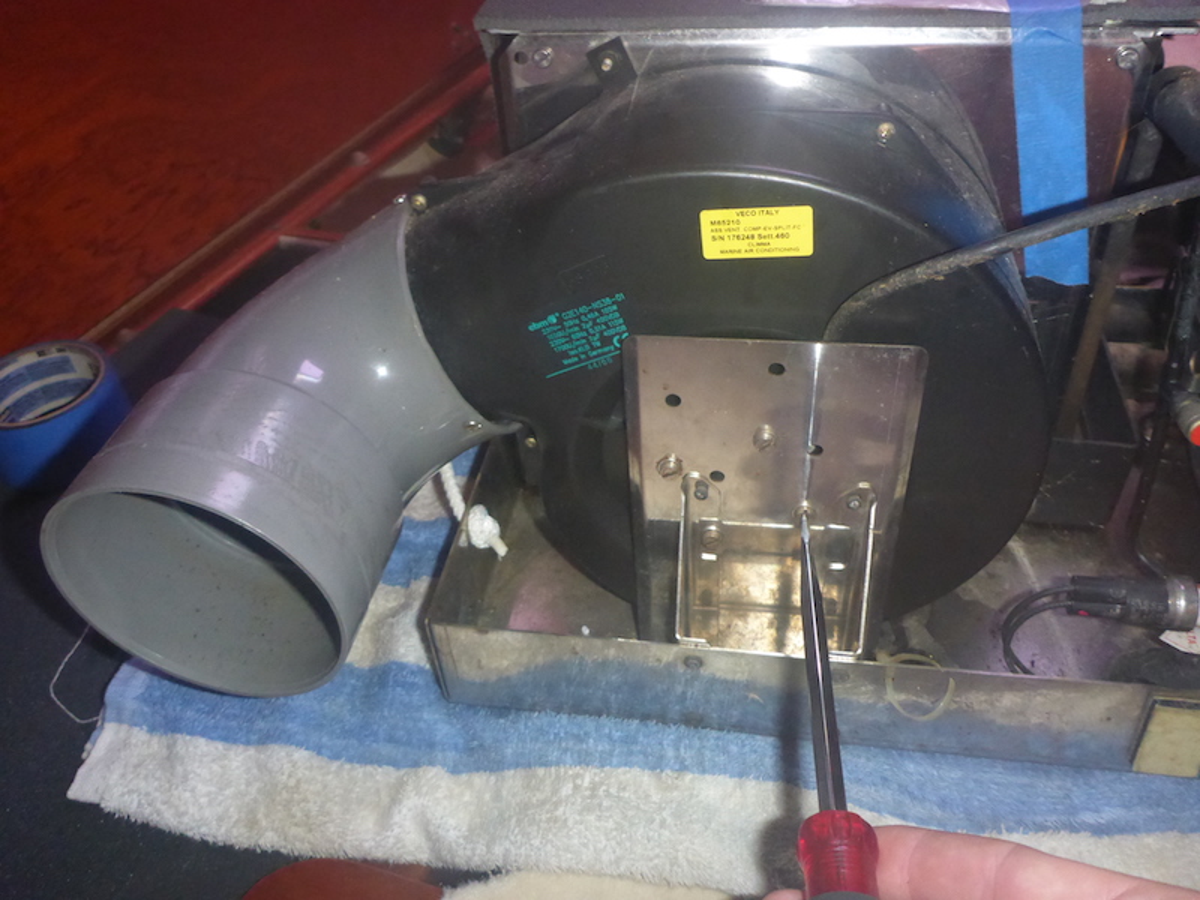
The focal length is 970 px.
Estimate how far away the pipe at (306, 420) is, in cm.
40.1
